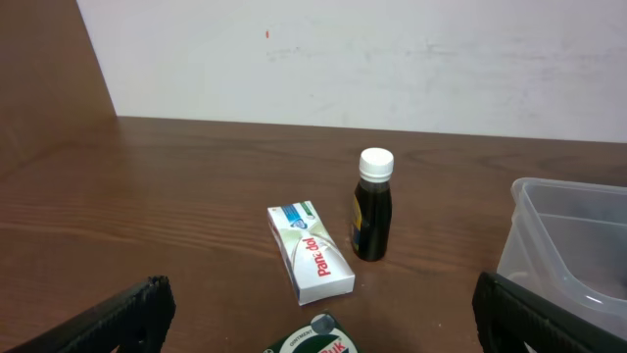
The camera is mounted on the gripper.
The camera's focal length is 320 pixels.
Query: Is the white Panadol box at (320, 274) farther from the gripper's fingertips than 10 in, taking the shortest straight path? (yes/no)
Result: No.
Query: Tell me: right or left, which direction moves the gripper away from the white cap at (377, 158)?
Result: Left.
